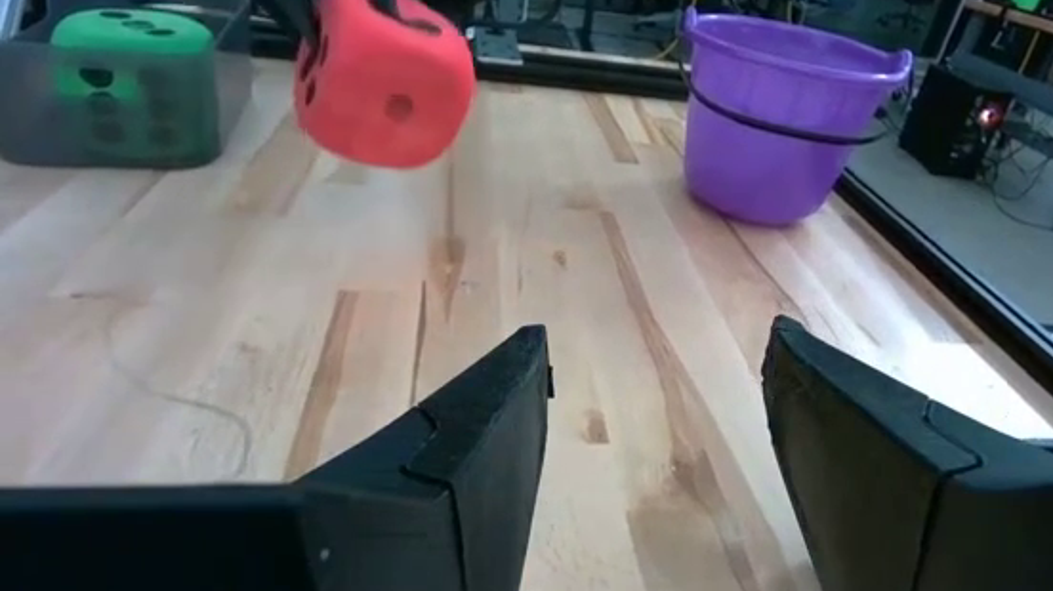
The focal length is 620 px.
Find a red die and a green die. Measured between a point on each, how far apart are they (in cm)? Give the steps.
Red die: pixel (384, 92), depth ≈ 32.9 cm
Green die: pixel (134, 54), depth ≈ 37.3 cm
Offset in the image plane ≈ 17.3 cm
Depth offset = 37.3 - 32.9 = 4.4 cm
Total distance = √(offset in the image plane² + depth offset²) = √(17.3² + 4.4²) = 17.9 cm
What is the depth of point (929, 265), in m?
0.462
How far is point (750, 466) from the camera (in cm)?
28.2
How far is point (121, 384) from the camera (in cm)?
26.4
